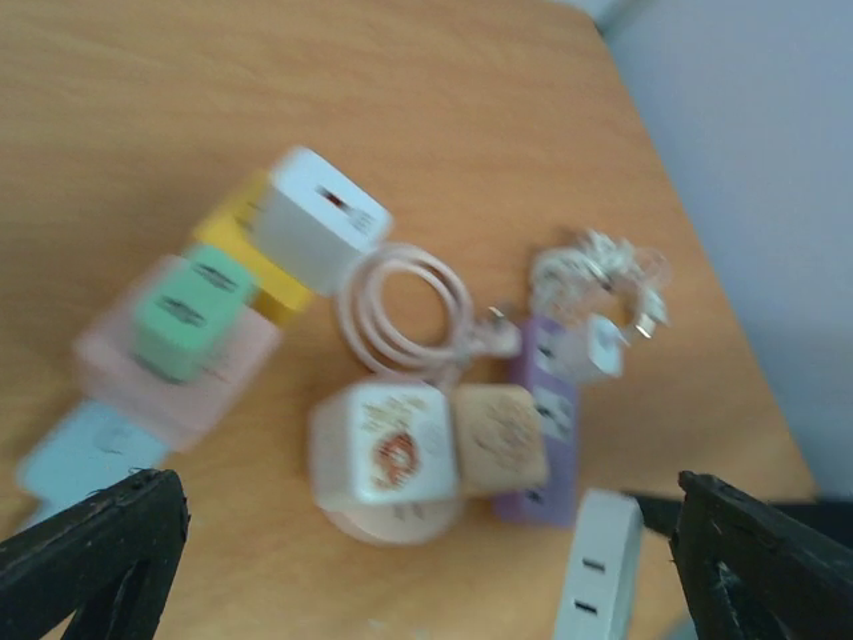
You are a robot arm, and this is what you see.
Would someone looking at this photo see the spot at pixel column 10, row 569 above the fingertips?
No.
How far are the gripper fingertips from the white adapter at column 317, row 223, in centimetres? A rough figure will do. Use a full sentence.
Measured at the fingertips, my distance to the white adapter at column 317, row 223 is 15 cm.
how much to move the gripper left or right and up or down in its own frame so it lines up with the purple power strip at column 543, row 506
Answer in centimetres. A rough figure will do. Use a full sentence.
The sideways and vertical offset from the gripper's axis to the purple power strip at column 543, row 506 is 8 cm right and 20 cm down.
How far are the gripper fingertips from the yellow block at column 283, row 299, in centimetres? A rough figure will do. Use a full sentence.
Measured at the fingertips, my distance to the yellow block at column 283, row 299 is 17 cm.
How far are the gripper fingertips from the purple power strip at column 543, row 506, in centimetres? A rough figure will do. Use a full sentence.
Measured at the fingertips, my distance to the purple power strip at column 543, row 506 is 29 cm.
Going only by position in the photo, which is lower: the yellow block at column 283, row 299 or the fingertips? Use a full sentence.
The fingertips are lower in the photo.
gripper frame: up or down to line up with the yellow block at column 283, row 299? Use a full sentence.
For pointing at the yellow block at column 283, row 299, the required vertical shift in the gripper's own frame is down.
